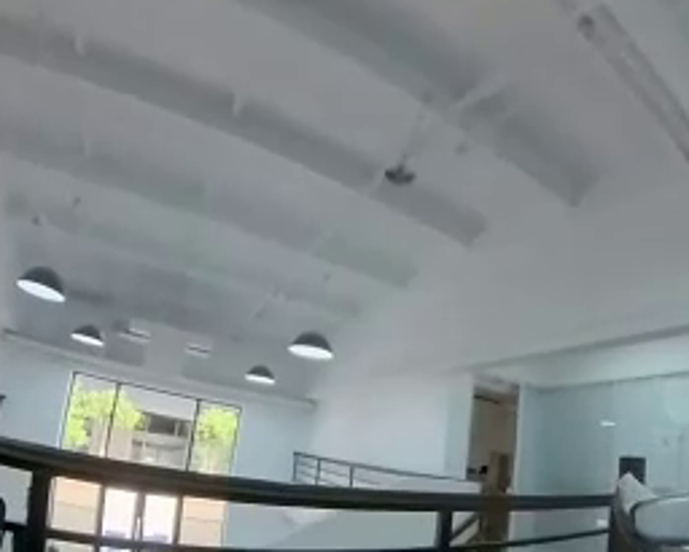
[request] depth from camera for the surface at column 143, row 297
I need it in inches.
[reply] 288
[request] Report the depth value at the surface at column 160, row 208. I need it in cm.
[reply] 545
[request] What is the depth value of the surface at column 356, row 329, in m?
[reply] 6.84
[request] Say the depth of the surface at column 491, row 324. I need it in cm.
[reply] 402
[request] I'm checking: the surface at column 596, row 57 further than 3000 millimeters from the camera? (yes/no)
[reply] no
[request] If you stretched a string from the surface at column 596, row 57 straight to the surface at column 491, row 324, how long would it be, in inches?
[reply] 107
